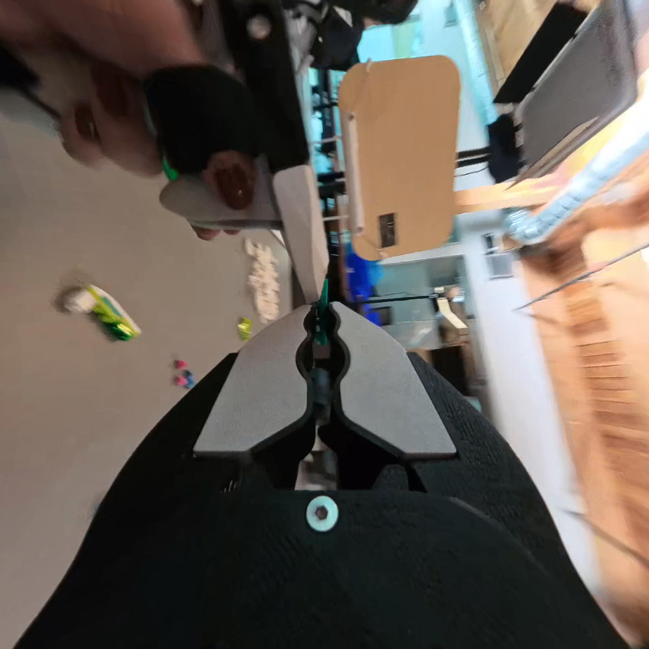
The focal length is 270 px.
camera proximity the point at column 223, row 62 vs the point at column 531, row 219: the point at column 223, row 62
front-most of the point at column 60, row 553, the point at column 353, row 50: the point at column 60, row 553
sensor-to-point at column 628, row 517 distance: 296 cm
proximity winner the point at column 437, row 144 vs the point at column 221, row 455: the point at column 221, row 455
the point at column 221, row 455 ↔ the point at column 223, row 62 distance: 13 cm
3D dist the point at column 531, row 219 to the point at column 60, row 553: 370 cm
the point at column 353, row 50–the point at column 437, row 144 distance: 72 cm
